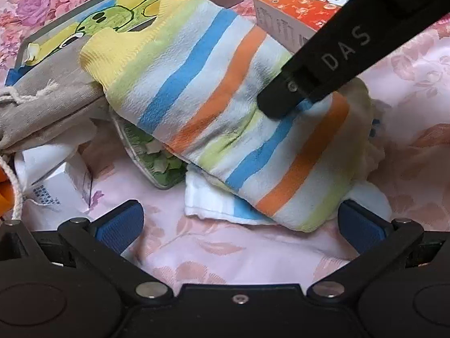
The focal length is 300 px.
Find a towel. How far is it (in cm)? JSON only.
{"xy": [187, 78], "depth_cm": 15.8}
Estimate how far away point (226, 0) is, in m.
0.38
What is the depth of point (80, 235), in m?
0.08
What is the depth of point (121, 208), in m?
0.12
